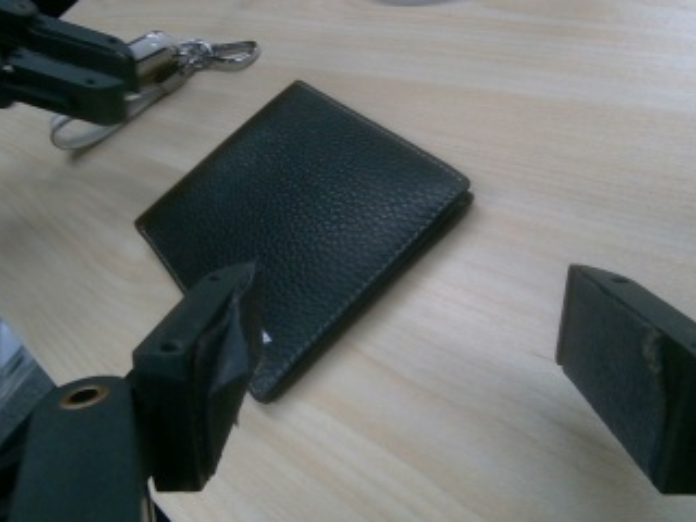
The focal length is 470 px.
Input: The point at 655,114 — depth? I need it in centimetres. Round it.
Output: I'd estimate 16 centimetres.
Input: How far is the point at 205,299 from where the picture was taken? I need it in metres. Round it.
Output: The camera is 0.08 metres from the point at 205,299.
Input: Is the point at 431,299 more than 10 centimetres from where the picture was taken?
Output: Yes
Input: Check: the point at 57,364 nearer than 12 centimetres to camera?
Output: No
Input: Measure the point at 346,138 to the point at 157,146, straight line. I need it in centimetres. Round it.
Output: 13 centimetres or so.
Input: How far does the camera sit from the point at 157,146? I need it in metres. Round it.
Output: Somewhere near 0.27 metres.
